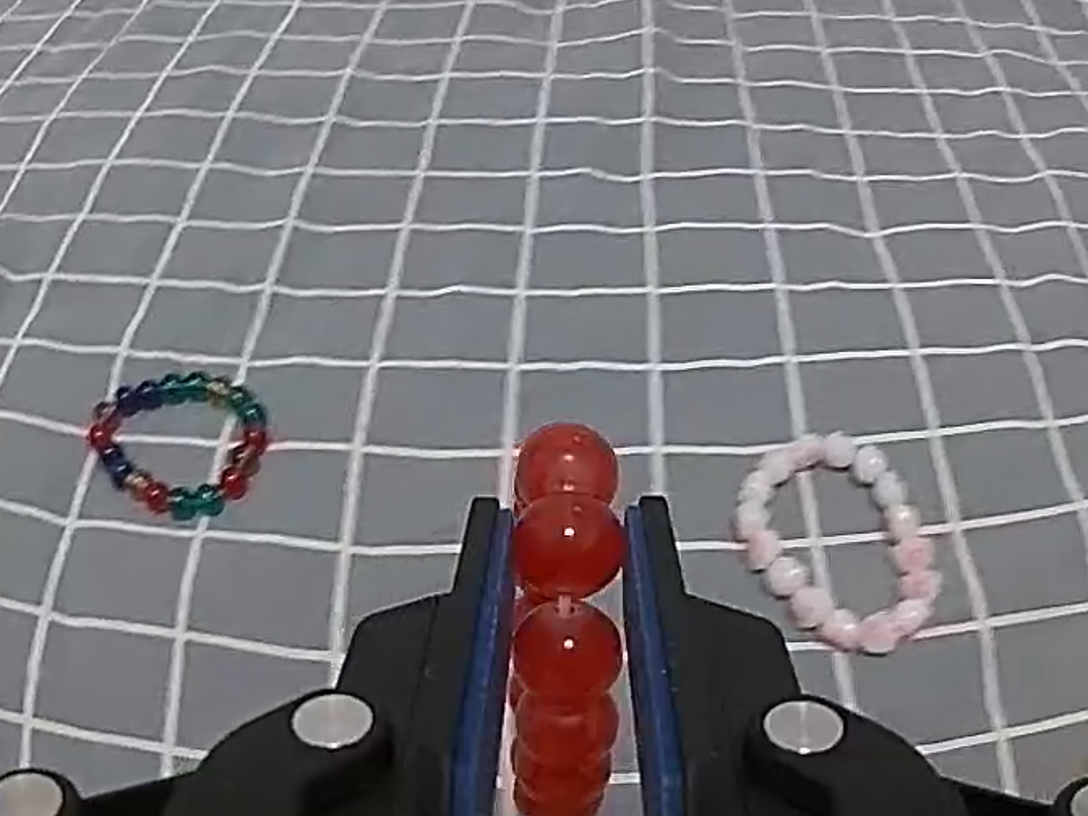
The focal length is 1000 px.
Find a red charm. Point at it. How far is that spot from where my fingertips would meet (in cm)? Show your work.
Where the fingertips would meet: at (587, 563), depth ≈ 12.9 cm
Red charm: at (565, 456), depth ≈ 12.9 cm
Forward = object depth - fingertip depth = 12.9 - 12.9 = 0.0 cm
Right of the fingertips ≈ -0.3 cm
Down from the fingertips ≈ -1.4 cm
Straight-line distance = sqrt(forward^2 + right^2 + down^2) = sqrt(0.0^2 + (-0.3)^2 + (-1.4)^2) = 1.4 cm
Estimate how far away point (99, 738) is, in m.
0.251
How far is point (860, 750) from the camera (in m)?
0.071
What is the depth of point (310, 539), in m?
0.301
